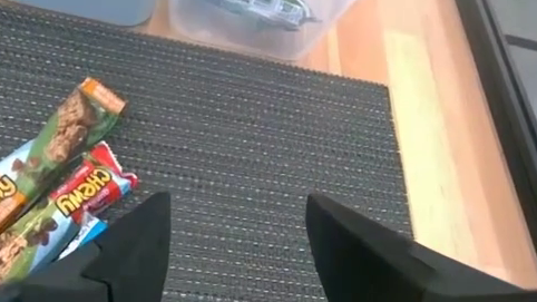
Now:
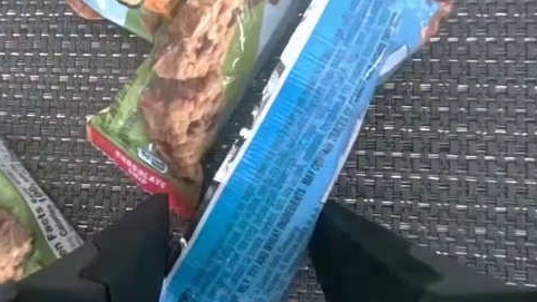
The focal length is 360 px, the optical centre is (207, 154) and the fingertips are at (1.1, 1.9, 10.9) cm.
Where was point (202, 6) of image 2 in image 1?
[5, 241]
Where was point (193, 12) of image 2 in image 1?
[0, 243]
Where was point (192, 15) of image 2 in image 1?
out of view
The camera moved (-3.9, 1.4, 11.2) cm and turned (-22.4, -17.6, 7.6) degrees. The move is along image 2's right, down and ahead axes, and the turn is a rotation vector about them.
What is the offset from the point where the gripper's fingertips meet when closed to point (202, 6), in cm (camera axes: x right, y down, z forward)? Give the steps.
Same point in image 1: (5, 241)
Lens distortion: small
Corrected for the turn = (5, 241) rotated by (22.4, 17.6, -7.6) degrees = (139, 112)
Shift in y = 112 - 6 = 106 px
Pixels from centre = 112 - 154 = -42 px
Depth = (focal length * move down - pixels from centre * move ahead) / shift = (360 * 1.4 - (-42) * 11.2) / 106 = (504 - (-470.4)) / 106 = 974.4 / 106 = 9.2 cm
Right of the camera = (x - centre x) * depth / focal length = (202 - 207) * 9.2 / 360 = -0.1 cm
Down from the camera = (y - centre y) * depth / focal length = (6 - 154) * 9.2 / 360 = -3.8 cm
Offset = (right, down, depth) - fingertips = (-0.1, -3.8, 9.2) - (1.1, 1.9, 10.9) = (-1.2, -5.7, -1.7) cm
Between the fingers? no
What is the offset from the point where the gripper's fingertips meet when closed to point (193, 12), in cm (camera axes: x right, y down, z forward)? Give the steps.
Same point in image 1: (0, 243)
Lens distortion: small
Corrected for the turn = (0, 243) rotated by (22.4, 17.6, -7.6) degrees = (135, 114)
Shift in y = 114 - 12 = 102 px
Pixels from centre = 114 - 154 = -40 px
Depth = (focal length * move down - pixels from centre * move ahead) / shift = (360 * 1.4 - (-40) * 11.2) / 102 = (504 - (-448)) / 102 = 952 / 102 = 9.3 cm
Right of the camera = (x - centre x) * depth / focal length = (193 - 207) * 9.3 / 360 = -0.4 cm
Down from the camera = (y - centre y) * depth / focal length = (12 - 154) * 9.3 / 360 = -3.7 cm
Offset = (right, down, depth) - fingertips = (-0.4, -3.7, 9.3) - (1.1, 1.9, 10.9) = (-1.5, -5.6, -1.6) cm
Between the fingers? no
